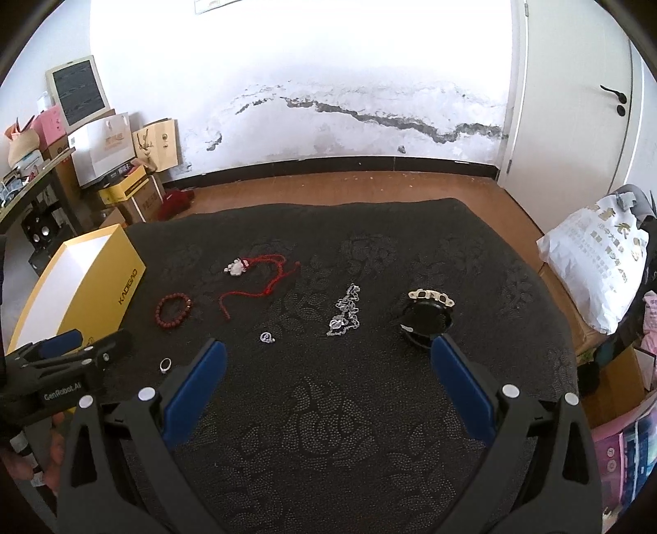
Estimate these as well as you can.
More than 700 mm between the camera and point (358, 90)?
Yes.

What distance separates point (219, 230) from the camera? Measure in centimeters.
Around 44.4 cm.

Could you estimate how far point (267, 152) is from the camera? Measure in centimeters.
Around 145.9 cm.

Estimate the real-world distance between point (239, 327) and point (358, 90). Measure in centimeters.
Around 144.7 cm.

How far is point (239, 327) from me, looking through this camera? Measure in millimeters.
Around 297 mm.

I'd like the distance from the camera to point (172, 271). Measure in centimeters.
Around 37.6 cm.

